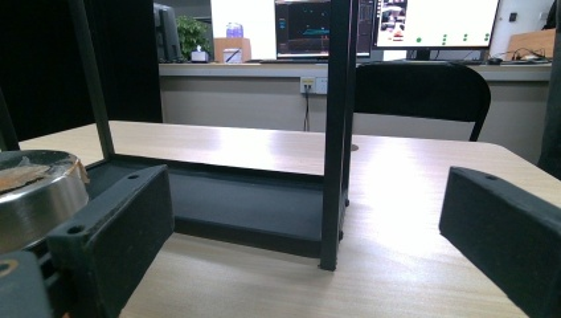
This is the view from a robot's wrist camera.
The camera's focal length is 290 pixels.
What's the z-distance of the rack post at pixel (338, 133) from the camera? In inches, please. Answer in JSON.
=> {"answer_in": 7.1}
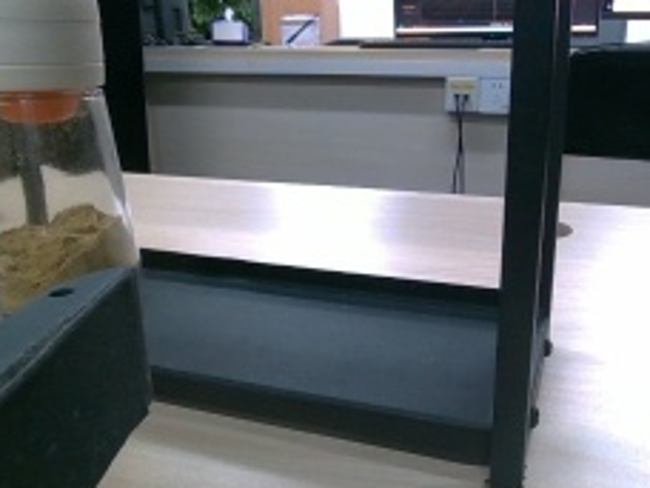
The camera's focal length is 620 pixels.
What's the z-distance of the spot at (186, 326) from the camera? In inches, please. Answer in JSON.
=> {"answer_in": 13.0}
